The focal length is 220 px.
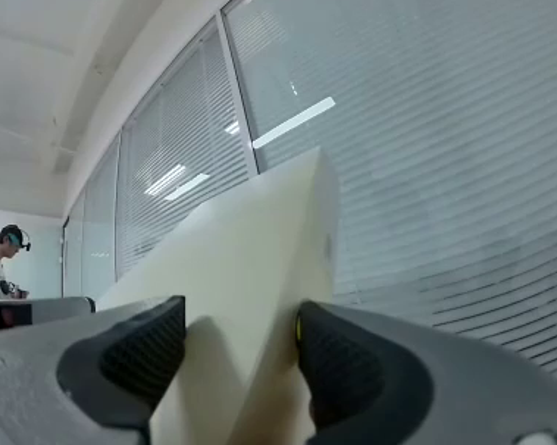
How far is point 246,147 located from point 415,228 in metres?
0.491

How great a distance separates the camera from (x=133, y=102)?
129.3 centimetres

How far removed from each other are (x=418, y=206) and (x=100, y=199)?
206.4cm

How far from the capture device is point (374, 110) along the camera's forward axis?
1.535 ft

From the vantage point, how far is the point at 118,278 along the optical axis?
1102mm

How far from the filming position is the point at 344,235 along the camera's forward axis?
0.492 m

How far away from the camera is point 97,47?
1.425 metres

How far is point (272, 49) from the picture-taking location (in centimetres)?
64.0

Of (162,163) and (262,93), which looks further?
(162,163)

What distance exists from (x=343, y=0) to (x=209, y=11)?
0.865 meters

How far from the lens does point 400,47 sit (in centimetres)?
42.9

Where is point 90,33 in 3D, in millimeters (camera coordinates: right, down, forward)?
(-1832, -1911, 1248)

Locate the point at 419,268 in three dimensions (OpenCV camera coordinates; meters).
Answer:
(0.270, 0.090, 0.408)

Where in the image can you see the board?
(234,322)

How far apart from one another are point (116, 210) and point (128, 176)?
255 millimetres

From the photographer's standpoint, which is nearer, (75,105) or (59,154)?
(75,105)

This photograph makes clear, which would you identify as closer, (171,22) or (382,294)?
(382,294)

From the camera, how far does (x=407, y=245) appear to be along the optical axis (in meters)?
0.423
